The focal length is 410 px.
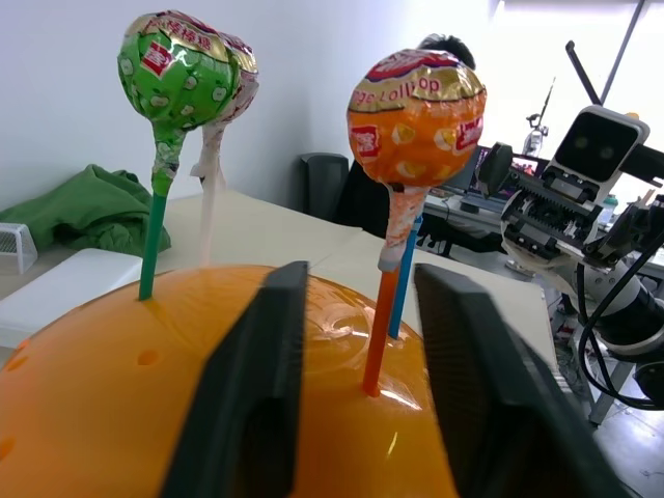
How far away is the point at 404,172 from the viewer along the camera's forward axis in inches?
4.06

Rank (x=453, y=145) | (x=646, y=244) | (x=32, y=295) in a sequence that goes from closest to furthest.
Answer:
(x=453, y=145)
(x=646, y=244)
(x=32, y=295)

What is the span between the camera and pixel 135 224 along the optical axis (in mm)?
591

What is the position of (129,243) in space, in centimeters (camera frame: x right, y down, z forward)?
(-27.6, -1.0, 55.7)

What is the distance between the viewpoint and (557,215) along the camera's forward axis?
0.281 metres

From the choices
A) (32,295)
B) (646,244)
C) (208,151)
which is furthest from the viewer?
(32,295)

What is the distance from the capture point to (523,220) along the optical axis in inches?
11.66

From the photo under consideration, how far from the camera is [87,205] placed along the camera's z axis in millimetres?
569

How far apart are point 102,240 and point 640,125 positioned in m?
0.579

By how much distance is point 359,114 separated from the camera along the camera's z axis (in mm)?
109

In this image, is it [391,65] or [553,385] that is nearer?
[553,385]

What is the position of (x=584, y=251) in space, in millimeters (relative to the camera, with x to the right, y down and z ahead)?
(171, 1, 274)

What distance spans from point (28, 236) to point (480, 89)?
1.973ft

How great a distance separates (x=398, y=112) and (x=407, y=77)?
10 millimetres

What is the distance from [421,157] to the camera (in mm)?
104

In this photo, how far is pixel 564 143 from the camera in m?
0.277

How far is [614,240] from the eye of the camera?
0.261 metres

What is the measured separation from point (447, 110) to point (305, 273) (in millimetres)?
57

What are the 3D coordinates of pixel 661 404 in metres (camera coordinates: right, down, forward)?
(0.288, 0.135, 0.353)

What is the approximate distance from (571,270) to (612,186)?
0.075 m

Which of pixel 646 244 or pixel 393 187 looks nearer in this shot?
pixel 393 187

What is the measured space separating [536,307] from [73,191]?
30.35 inches

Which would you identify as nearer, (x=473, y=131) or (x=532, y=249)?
(x=473, y=131)
